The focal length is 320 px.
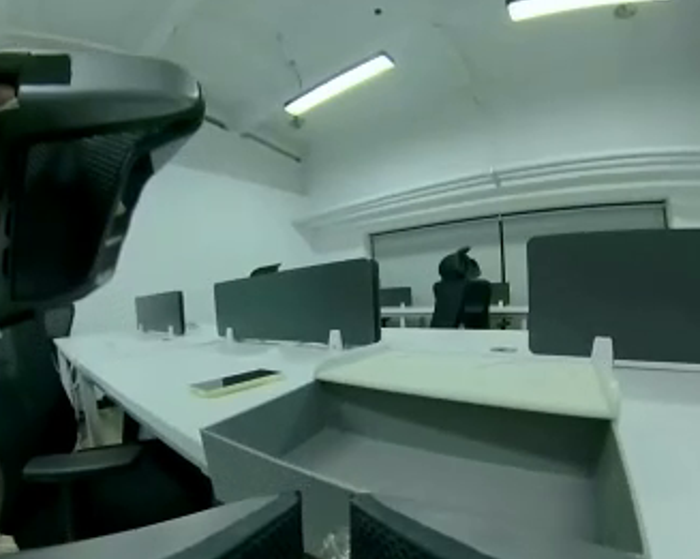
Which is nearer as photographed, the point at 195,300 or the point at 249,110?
the point at 195,300

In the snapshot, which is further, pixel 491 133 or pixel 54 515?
pixel 491 133

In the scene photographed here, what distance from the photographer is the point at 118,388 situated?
1.612 feet

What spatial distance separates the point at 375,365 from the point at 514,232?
3.868 meters

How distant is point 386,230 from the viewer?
4.583 meters

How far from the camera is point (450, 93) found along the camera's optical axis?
3.548 m

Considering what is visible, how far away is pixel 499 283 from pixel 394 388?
3562mm

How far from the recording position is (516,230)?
360.1 cm

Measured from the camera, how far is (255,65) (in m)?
3.111

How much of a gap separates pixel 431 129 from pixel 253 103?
2140 mm

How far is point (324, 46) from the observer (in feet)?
9.641

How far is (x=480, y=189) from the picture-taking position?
3.366 m

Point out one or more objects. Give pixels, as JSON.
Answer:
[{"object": "open drawer", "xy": [463, 463]}]

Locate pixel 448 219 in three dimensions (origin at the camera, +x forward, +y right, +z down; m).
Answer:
(4.042, 1.238, -0.768)

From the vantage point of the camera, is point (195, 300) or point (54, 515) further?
point (195, 300)

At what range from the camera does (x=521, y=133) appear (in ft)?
10.194

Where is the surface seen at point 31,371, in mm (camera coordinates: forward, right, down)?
(619, -879, 222)

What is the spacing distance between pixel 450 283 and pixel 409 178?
2388 millimetres
